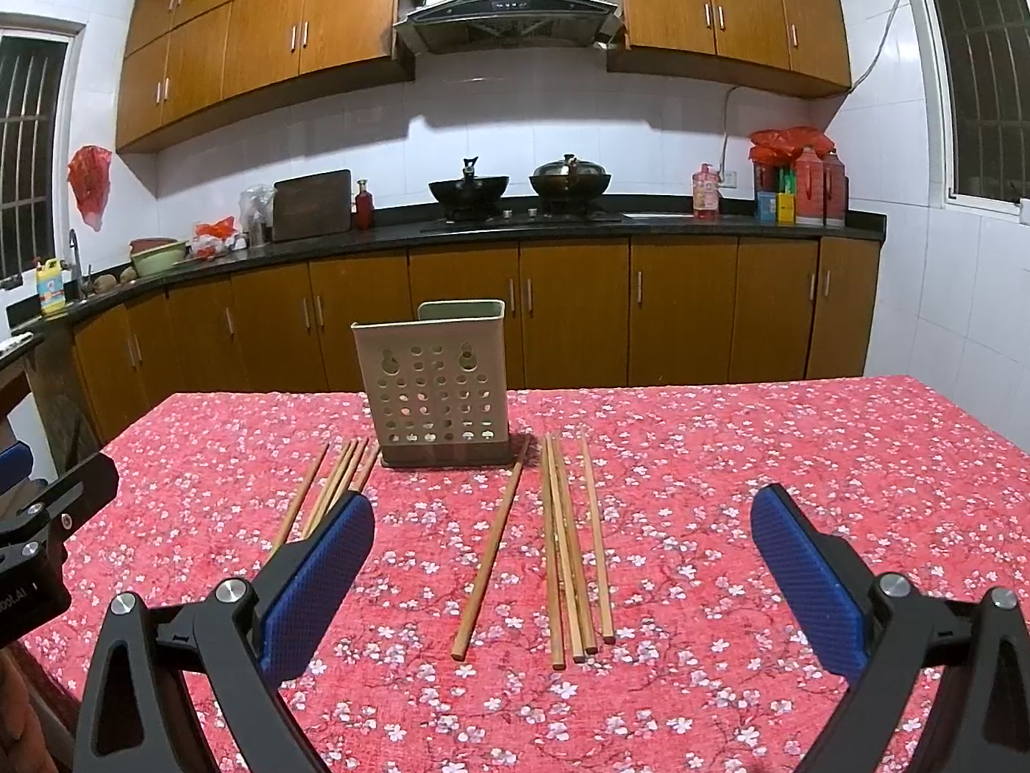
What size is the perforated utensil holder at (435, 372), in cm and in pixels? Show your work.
True size ≈ 15.6 cm
Opposite edges: (428, 302), (435, 466)
Apparent size = √((435 − 428)² + (466 − 302)²) = 164 px
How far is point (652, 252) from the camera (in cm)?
152.0
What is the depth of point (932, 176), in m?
1.21
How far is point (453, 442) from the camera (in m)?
0.41
